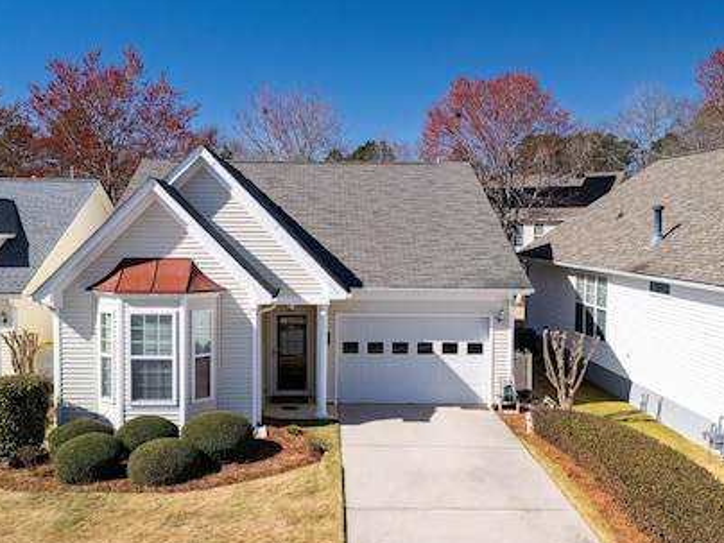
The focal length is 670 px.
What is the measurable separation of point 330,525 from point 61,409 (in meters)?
7.72

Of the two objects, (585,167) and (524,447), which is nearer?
(524,447)

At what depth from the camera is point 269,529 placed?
380 inches

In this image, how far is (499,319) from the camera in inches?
671

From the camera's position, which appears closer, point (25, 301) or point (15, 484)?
point (15, 484)

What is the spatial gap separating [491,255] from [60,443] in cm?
1119

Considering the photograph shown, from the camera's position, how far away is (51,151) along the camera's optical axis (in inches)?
1501

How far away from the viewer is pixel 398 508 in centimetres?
1053

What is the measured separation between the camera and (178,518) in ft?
32.9

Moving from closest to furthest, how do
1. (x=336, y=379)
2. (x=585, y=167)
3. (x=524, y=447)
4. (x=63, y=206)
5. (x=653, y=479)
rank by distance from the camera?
(x=653, y=479)
(x=524, y=447)
(x=336, y=379)
(x=63, y=206)
(x=585, y=167)

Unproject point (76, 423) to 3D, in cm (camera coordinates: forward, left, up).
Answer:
(1280, 562, -300)

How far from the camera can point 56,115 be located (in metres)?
38.3

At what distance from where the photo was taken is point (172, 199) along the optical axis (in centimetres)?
1400

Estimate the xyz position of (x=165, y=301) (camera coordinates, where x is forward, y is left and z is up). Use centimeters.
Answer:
(1347, 402, -63)

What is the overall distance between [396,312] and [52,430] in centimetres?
844

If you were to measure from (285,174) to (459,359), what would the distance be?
305 inches

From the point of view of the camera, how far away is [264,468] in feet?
39.9

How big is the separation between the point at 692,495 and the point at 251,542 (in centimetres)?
605

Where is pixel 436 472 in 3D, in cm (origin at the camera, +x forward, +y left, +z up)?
(1219, -135, -368)

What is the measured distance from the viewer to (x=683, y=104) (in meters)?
47.6

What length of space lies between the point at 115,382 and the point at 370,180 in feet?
33.3

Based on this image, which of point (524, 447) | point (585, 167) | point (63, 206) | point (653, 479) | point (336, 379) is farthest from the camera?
point (585, 167)
